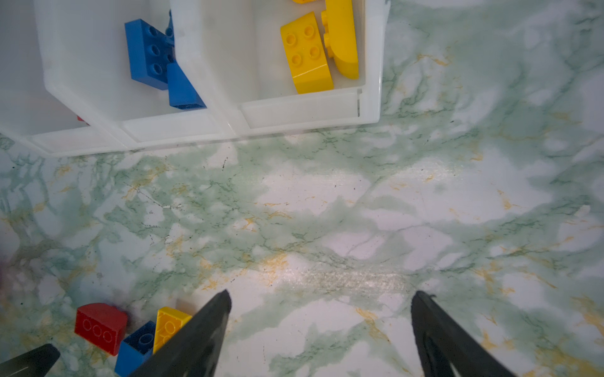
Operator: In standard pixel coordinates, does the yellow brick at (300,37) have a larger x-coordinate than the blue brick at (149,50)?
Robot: yes
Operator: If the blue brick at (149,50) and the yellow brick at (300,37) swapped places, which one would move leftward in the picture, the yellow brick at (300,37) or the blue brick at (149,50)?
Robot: the yellow brick
